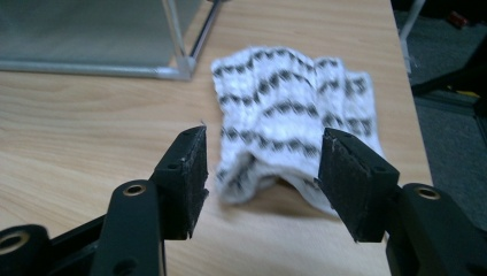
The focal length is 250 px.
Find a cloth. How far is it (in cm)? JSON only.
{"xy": [291, 130], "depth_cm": 16.0}
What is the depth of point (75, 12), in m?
0.354
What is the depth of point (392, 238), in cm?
7.0
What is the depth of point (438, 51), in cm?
138.5
